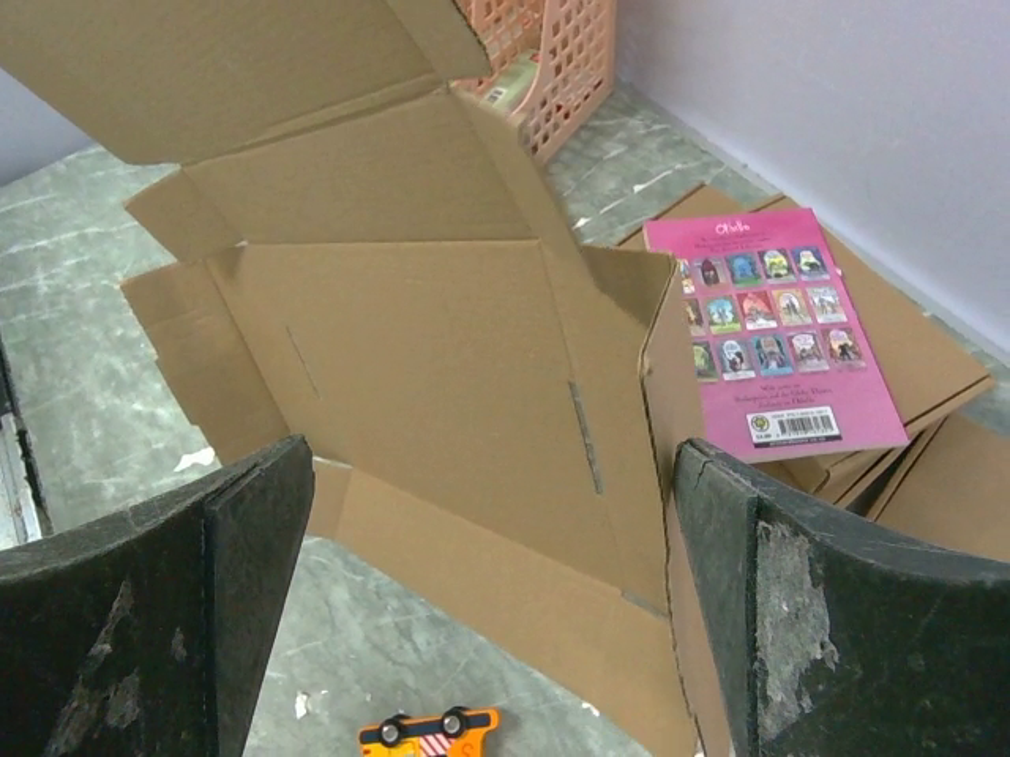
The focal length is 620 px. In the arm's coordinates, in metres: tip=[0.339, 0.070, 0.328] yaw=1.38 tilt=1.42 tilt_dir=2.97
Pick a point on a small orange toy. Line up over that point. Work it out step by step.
Small orange toy: pixel (453, 734)
Where the gripper would land: (557, 639)
Error right in the picture: about -0.064 m
Error up in the picture: about -0.058 m
Picture right, in the arm's axes = (cos(yaw), sin(yaw)) = (cos(1.38), sin(1.38)) = (0.190, 0.982)
Picture up, in the arm's axes = (-sin(yaw), cos(yaw)) = (-0.982, 0.190)
Move = error right * picture right + error up * picture up = -0.064 * (0.190, 0.982) + (-0.058) * (-0.982, 0.190) = (0.045, -0.074) m
Target = tip + move = (0.339, 0.070) + (0.045, -0.074) = (0.384, -0.004) m
Length of the move = sqrt(0.045^2 + (-0.074)^2) = 0.087 m
Lined up before the move (within 0.02 m)? 0.087 >= 0.02, so no
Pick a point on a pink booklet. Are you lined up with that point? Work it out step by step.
Pink booklet: pixel (794, 387)
Where the gripper would land: (557, 639)
Error right in the picture: about 0.159 m
Error up in the picture: about 0.133 m
Picture right, in the arm's axes = (cos(yaw), sin(yaw)) = (cos(1.38), sin(1.38)) = (0.190, 0.982)
Picture up, in the arm's axes = (-sin(yaw), cos(yaw)) = (-0.982, 0.190)
Move = error right * picture right + error up * picture up = 0.159 * (0.190, 0.982) + 0.133 * (-0.982, 0.190) = (-0.100, 0.181) m
Target = tip + move = (0.339, 0.070) + (-0.100, 0.181) = (0.239, 0.251) m
Length of the move = sqrt((-0.100)^2 + 0.181^2) = 0.207 m
Lined up (within 0.02 m)? 0.207 >= 0.02, so no
